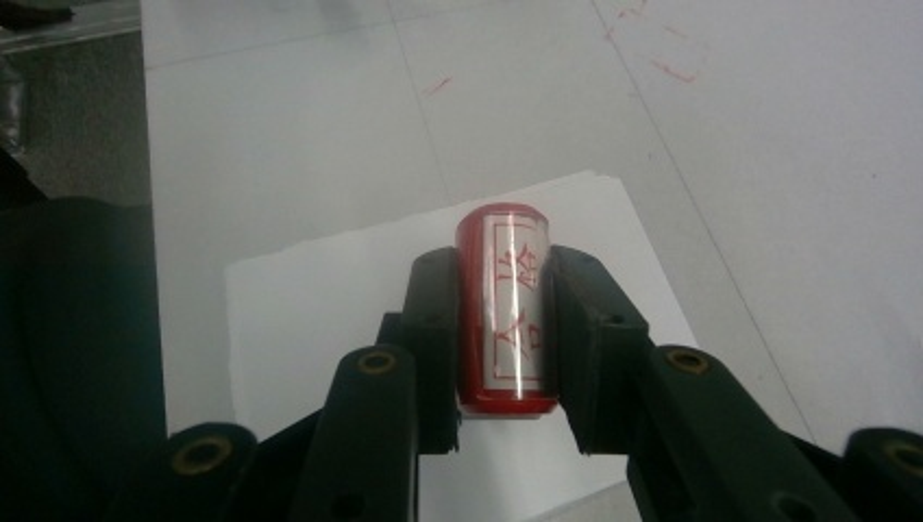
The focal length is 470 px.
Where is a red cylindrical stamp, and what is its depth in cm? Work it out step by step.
Location: (501, 233)
Edges: (505, 203), (508, 414)
Size in pixels = sqrt((508 - 505)^2 + (414 - 203)^2) = 211 px
True size ≈ 4.2 cm
Depth = focal length * true size / size in pixels = 470 * 4.2 / 211 = 9.4 cm
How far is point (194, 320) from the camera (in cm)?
15.9
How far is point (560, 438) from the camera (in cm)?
14.9
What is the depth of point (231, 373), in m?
0.154
